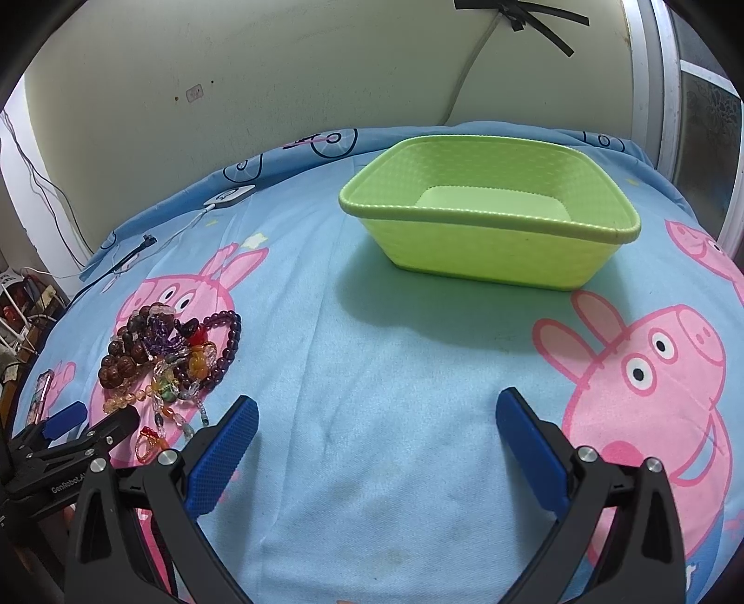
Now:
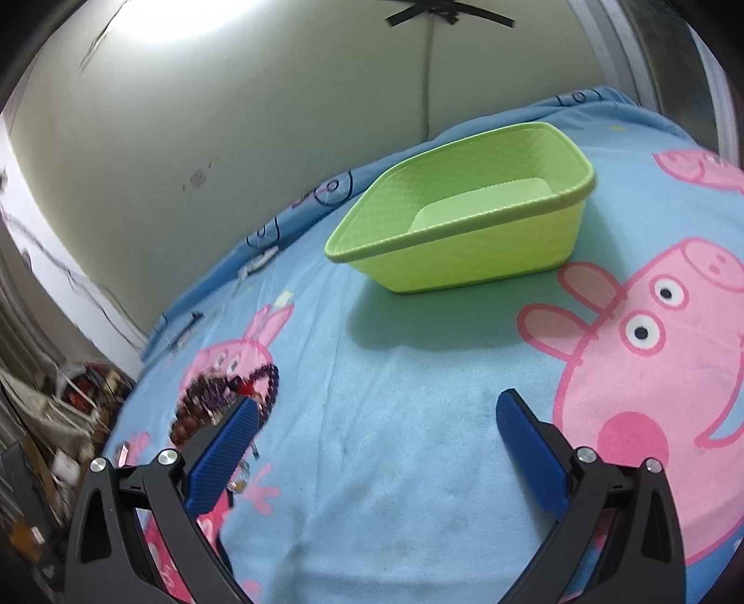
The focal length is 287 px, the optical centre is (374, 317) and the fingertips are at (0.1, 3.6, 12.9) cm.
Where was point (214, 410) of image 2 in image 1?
[156, 354]
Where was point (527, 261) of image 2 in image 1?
[552, 276]
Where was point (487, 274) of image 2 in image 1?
[509, 276]
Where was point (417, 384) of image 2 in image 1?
[421, 374]
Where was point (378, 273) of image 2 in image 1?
[395, 241]
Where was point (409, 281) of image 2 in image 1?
[429, 259]
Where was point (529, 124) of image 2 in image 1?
[564, 148]
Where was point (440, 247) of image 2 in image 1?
[481, 235]
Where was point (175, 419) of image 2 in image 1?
[107, 355]
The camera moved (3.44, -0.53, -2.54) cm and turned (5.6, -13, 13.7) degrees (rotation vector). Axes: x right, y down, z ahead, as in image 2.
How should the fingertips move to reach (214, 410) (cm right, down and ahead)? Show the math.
Same point in image 1: (156, 354)
Lens distortion: too large to triangulate
Depth ≈ 20.5 cm
Right of the camera ≈ -13.5 cm
Down from the camera ≈ 7.8 cm
From the fingertips = (right, down, depth) − fingertips = (-13.5, 7.8, 20.5) − (0.1, 3.6, 12.9) = (-13.6, 4.2, 7.6) cm
Would the fingertips close on that exact spot? no
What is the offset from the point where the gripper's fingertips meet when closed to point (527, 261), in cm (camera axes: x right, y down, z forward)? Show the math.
Same point in image 1: (552, 276)
Lens distortion: too large to triangulate
Depth ≈ 13.6 cm
Right of the camera ≈ 8.2 cm
Down from the camera ≈ -3.0 cm
From the fingertips = (right, down, depth) − fingertips = (8.2, -3.0, 13.6) − (0.1, 3.6, 12.9) = (8.1, -6.6, 0.7) cm
Would the fingertips close on that exact spot? no
